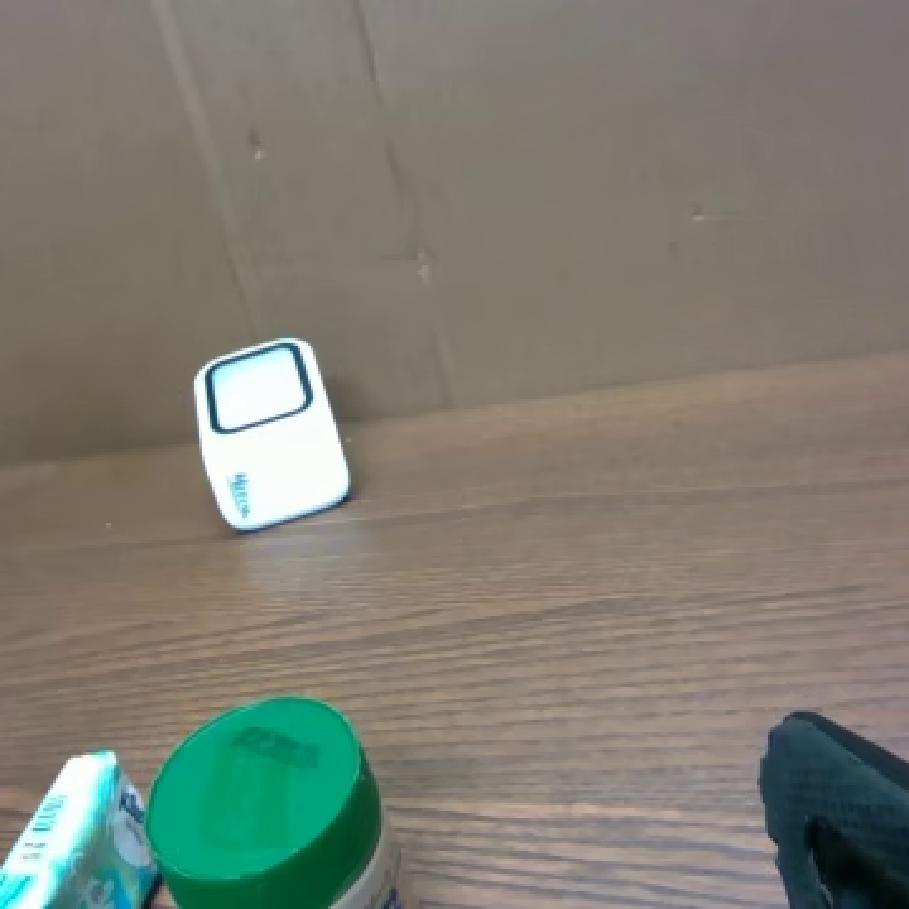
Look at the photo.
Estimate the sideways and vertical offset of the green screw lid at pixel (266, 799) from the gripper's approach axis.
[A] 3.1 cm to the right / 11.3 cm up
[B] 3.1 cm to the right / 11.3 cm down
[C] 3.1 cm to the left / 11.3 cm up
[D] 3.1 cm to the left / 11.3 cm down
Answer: D
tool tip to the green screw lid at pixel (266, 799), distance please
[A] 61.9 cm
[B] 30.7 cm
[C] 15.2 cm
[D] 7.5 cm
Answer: C
